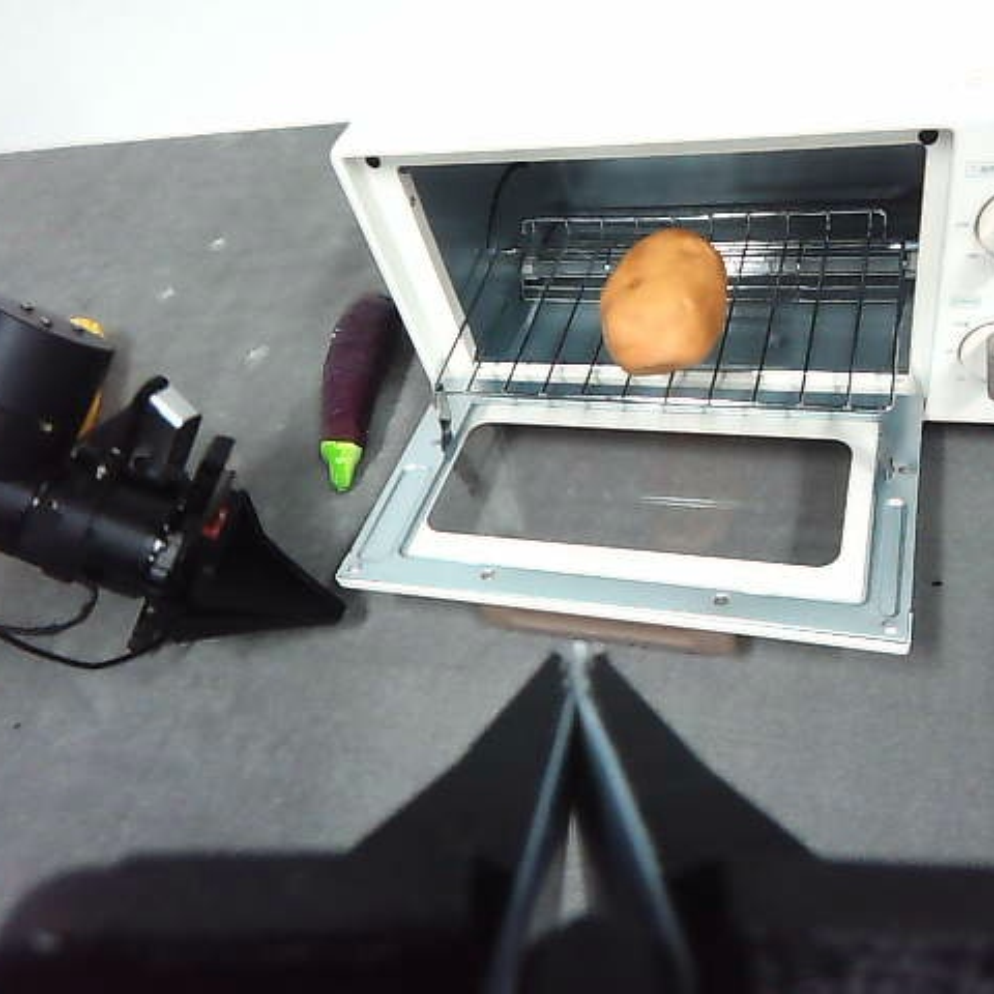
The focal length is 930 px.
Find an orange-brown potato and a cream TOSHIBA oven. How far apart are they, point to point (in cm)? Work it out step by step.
Orange-brown potato: pixel (665, 295), depth ~ 45.4 cm
Cream TOSHIBA oven: pixel (901, 206), depth ~ 58.8 cm
Difference in the image plane ~ 18.0 cm
Depth difference = 58.8 - 45.4 = 13.4 cm
Distance = sqrt(difference in the image plane**2 + depth difference**2) = sqrt(18.0**2 + 13.4**2) = 22.4 cm
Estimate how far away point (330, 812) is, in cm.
45.6
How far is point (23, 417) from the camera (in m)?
0.412
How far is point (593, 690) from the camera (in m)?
0.114
